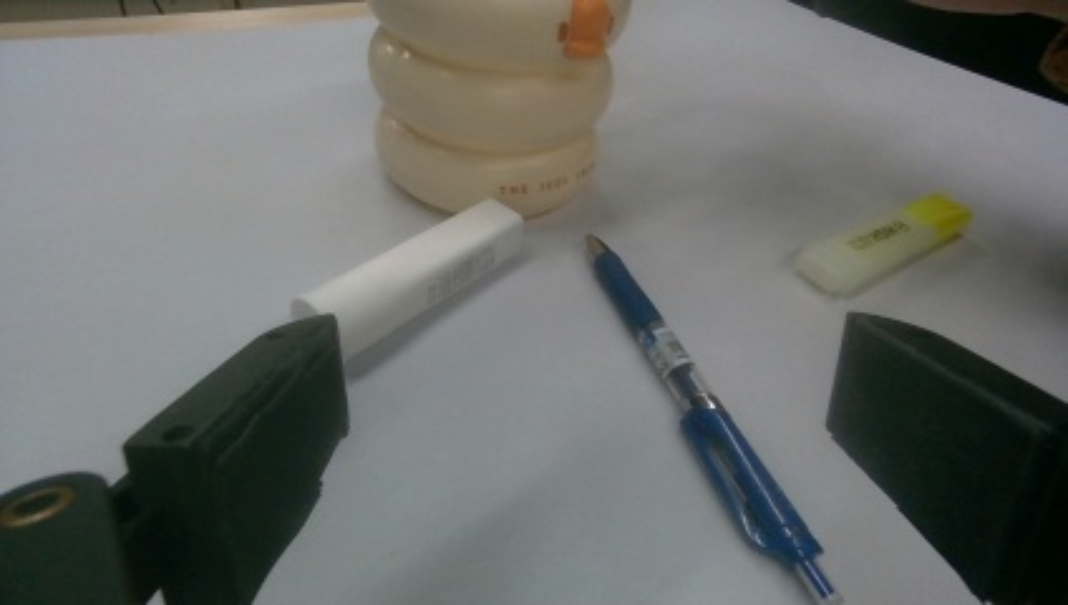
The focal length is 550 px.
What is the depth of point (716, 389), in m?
0.188
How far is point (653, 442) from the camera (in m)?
0.170
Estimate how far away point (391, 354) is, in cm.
18.2
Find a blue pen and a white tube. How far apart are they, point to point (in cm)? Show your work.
Blue pen: pixel (693, 404), depth ≈ 17.2 cm
White tube: pixel (416, 276), depth ≈ 18.2 cm
Difference in the image plane ≈ 9.8 cm
Depth difference = 18.2 - 17.2 = 1.0 cm
Distance = sqrt(difference in the image plane^2 + depth difference^2) = sqrt(9.8^2 + 1.0^2) = 9.9 cm
